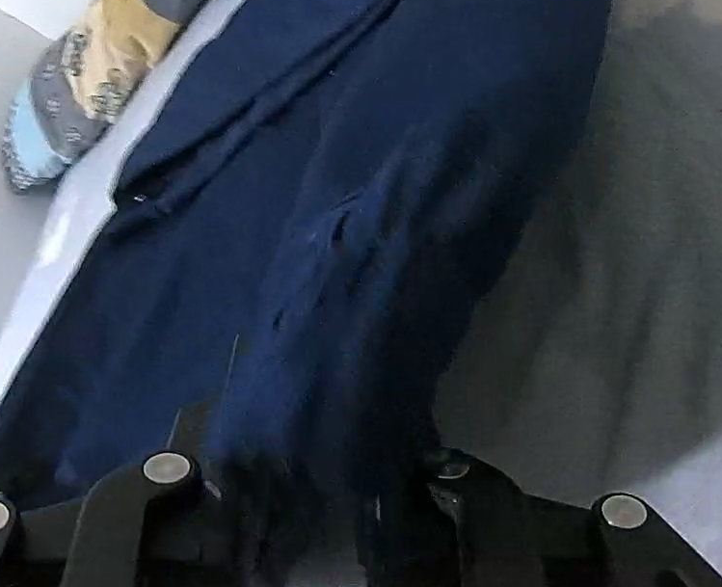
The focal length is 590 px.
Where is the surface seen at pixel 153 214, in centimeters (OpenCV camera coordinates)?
(-16.2, -6.0, 44.4)

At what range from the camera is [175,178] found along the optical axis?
436 millimetres

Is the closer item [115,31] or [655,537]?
[655,537]

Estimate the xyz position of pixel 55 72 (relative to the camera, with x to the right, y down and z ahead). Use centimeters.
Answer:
(-56.2, -39.7, 93.9)

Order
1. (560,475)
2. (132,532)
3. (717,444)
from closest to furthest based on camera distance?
(132,532) → (717,444) → (560,475)

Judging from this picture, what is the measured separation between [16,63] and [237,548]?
1579 millimetres

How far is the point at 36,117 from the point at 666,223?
113.7 cm

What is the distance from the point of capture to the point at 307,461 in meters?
0.090

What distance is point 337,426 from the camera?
93 mm

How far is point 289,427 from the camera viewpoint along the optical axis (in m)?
0.093

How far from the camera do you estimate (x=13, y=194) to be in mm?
1143

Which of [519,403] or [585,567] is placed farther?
[519,403]

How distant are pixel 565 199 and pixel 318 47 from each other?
0.712 ft

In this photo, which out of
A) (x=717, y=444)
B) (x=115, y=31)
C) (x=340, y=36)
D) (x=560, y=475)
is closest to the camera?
(x=717, y=444)

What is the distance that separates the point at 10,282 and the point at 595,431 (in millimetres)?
1206

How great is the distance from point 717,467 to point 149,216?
420mm

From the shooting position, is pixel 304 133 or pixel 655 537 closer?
pixel 655 537

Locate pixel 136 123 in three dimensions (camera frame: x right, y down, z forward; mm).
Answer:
(-334, -249, 817)

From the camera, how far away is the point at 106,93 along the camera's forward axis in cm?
91.3

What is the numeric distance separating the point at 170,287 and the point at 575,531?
0.343 m

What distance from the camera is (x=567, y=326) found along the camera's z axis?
191mm

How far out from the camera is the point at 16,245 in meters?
1.117

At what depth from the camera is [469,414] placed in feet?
0.681
